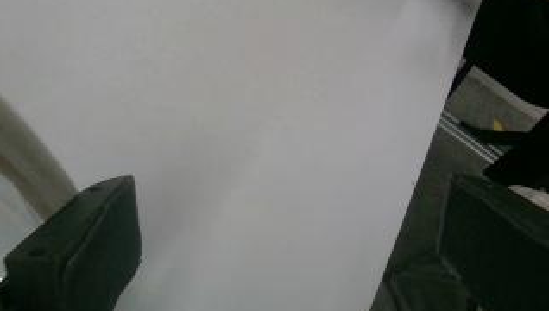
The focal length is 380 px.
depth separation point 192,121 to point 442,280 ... 7 inches
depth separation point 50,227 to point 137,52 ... 6 inches
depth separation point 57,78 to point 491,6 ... 11 inches
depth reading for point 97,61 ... 8 inches
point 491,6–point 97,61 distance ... 18 inches
